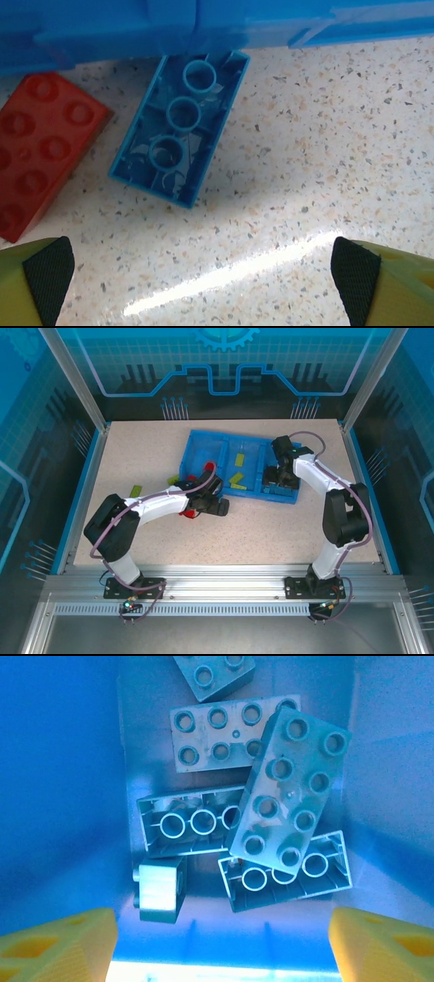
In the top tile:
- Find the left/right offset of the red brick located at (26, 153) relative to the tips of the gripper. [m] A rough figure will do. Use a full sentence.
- The lateral shift required before the jaws line up with the red brick located at (26, 153) is 0.07 m to the left.
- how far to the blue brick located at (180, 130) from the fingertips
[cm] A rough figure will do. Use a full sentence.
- The gap from the gripper tips to the blue brick located at (180, 130) is around 4 cm.
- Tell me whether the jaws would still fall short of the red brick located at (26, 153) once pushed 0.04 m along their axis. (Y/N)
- N
